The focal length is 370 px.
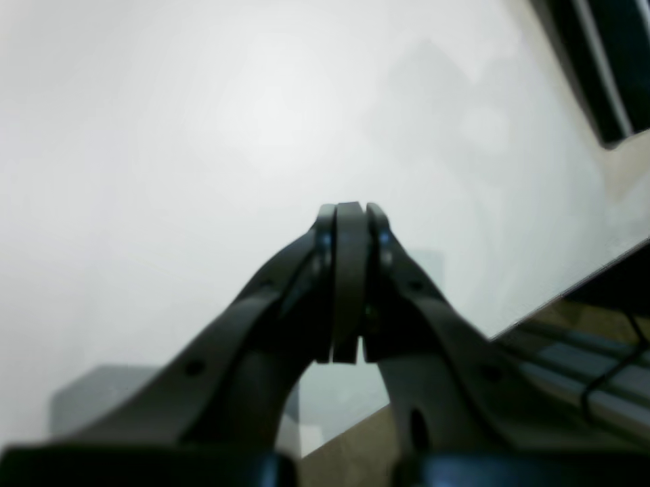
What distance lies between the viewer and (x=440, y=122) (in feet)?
0.60

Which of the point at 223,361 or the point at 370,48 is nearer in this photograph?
the point at 223,361

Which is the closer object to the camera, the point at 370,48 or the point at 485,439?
the point at 485,439

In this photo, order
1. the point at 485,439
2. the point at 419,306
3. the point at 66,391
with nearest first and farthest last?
the point at 485,439 → the point at 419,306 → the point at 66,391

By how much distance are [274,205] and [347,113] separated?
5.5 cm

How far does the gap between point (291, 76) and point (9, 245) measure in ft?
0.42

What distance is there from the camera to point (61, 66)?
0.473 ft

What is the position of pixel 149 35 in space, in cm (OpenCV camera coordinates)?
(-6.9, -8.3, 15.1)

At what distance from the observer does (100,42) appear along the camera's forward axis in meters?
0.15

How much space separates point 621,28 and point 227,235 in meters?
0.24

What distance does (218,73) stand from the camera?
0.16 metres

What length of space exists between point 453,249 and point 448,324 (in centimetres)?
12.7

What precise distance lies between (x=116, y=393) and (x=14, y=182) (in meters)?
0.09

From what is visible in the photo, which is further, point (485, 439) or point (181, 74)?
point (181, 74)

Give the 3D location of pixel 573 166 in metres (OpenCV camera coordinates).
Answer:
(0.148, -0.046, 0.208)

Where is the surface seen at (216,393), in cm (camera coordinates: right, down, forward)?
(-1.7, 2.3, 5.9)

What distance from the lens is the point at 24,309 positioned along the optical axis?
0.470 ft

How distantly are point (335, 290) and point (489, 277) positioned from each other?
132 mm

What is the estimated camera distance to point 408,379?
8.0 centimetres

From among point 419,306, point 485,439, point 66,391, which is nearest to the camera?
point 485,439

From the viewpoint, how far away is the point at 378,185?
0.18 metres

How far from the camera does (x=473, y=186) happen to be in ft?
0.62

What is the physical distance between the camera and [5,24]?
5.50 inches
